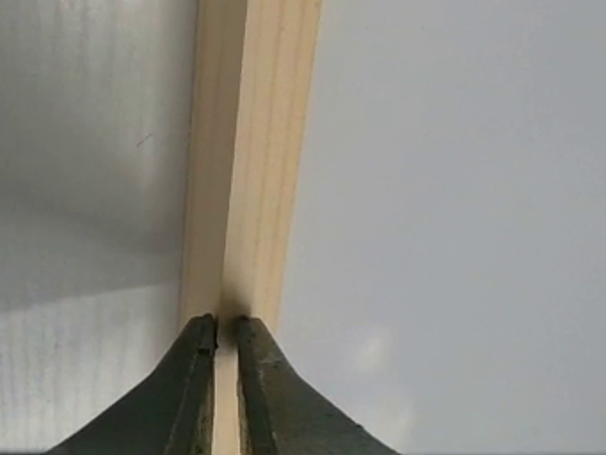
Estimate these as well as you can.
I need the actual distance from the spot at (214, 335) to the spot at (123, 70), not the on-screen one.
5.3 centimeters
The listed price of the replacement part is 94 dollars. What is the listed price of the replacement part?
The listed price of the replacement part is 94 dollars.
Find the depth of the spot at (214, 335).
13.8 centimeters
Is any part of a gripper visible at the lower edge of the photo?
Yes, it is visible.
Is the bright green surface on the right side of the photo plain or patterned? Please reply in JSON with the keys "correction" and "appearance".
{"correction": "The surface on the right is not bright green; it is a pale grey or white.", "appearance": "plain"}
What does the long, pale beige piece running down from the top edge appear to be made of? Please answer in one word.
Wood
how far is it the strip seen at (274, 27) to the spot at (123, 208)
4.6 centimeters
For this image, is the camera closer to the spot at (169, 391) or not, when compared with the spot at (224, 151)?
yes
